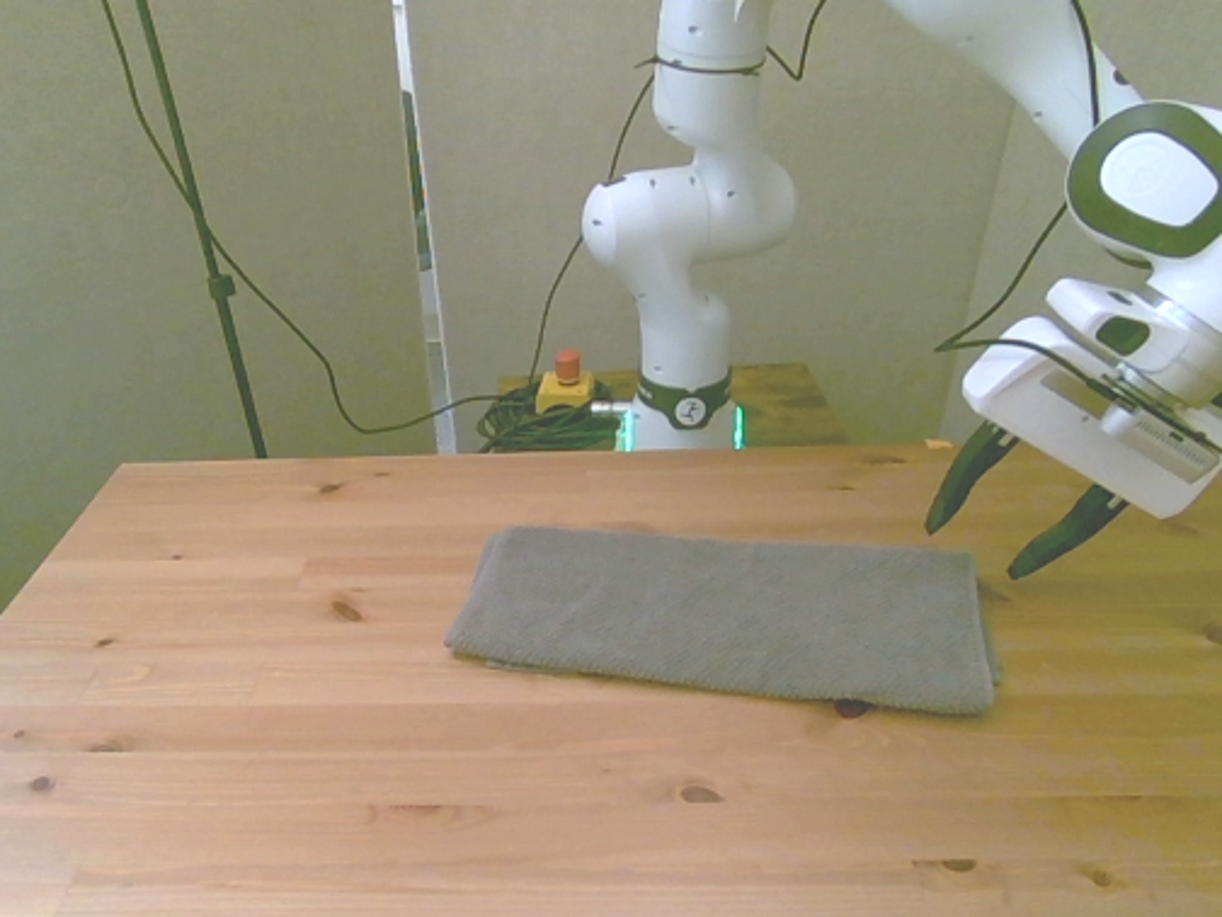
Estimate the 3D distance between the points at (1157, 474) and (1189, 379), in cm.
9.2
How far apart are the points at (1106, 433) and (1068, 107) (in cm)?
26.5
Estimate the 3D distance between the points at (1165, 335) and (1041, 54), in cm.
26.6
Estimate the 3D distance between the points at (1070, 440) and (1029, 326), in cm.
9.0
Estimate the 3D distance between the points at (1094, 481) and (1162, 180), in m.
0.223
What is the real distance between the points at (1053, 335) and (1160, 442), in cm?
13.0
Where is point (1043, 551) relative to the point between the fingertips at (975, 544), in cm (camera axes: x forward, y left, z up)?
-1.2, -4.7, -0.5
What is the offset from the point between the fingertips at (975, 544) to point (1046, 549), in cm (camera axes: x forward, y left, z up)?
-1.4, -4.8, -0.3
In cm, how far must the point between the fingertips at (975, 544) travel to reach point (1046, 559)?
5.3
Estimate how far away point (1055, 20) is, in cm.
71.8
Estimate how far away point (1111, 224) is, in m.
0.634
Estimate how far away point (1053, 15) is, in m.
0.716
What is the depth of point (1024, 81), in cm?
74.9
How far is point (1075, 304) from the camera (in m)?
0.635
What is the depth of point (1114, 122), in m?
0.630
